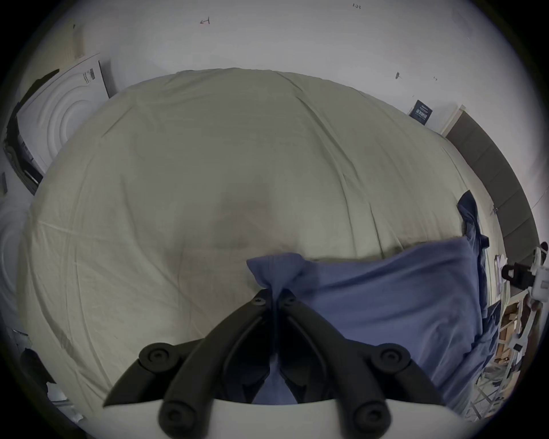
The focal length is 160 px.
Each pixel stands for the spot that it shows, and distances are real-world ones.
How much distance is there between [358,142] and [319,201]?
172 millimetres

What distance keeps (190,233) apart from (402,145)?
45.7cm

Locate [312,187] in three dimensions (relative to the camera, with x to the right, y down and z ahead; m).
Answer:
(0.042, -0.036, 0.173)

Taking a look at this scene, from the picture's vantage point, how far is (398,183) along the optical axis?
20.8cm

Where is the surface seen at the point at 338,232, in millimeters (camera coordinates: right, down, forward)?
(62, 12, 152)

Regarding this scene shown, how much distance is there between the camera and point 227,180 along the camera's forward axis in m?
0.163

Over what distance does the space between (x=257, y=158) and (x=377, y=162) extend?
194mm

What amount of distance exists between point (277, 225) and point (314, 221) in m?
0.037

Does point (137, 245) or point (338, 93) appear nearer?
point (137, 245)

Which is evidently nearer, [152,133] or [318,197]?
[318,197]

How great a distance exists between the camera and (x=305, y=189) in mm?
170

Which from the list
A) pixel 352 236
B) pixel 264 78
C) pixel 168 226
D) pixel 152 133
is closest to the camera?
pixel 168 226

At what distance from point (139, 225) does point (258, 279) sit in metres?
0.130

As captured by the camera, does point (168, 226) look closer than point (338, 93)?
Yes

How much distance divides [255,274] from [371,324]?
12.0 centimetres

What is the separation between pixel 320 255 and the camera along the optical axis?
13.9 cm

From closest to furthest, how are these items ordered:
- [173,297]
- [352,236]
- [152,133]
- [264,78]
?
1. [173,297]
2. [352,236]
3. [152,133]
4. [264,78]

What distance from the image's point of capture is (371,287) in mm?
129

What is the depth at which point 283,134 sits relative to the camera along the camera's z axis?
214 mm

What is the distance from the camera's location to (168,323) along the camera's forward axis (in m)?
0.095

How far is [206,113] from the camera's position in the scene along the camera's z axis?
0.226 m

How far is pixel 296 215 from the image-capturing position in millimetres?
155

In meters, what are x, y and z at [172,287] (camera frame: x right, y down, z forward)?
(-0.084, 0.055, 0.109)
